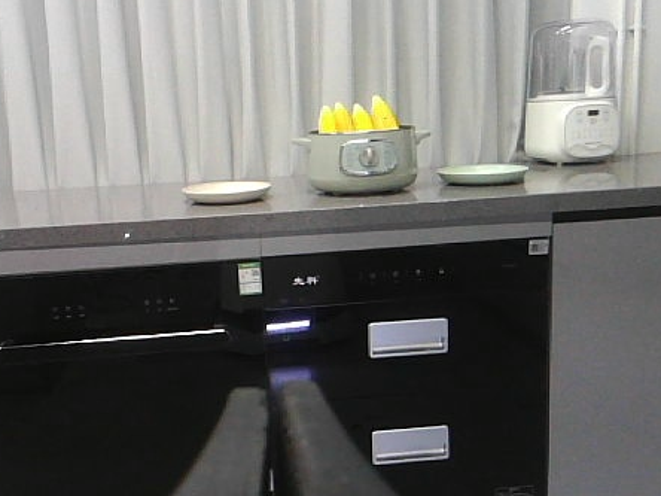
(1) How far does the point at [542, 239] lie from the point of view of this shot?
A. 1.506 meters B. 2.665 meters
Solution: A
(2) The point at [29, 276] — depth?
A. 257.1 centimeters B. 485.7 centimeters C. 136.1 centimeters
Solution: C
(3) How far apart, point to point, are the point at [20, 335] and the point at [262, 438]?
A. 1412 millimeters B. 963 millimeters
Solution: A
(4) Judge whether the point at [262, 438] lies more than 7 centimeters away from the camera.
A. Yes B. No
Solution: A
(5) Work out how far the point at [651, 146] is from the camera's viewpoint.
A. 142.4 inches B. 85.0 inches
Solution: B
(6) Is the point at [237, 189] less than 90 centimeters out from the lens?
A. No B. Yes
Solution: A
